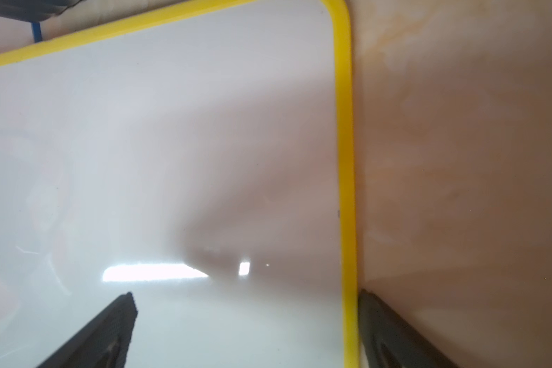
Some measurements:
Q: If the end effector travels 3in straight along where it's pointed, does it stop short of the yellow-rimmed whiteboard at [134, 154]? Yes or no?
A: No.
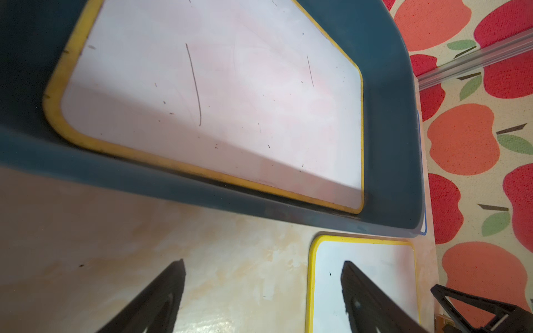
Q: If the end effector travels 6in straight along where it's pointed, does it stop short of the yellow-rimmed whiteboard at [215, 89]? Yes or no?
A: No.
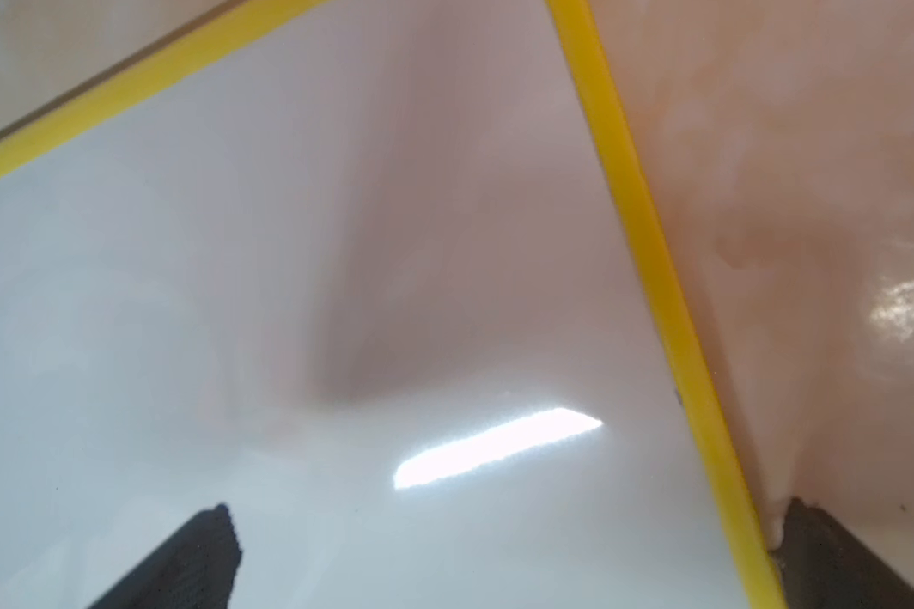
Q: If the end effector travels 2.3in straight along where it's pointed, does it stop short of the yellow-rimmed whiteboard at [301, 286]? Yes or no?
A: No.
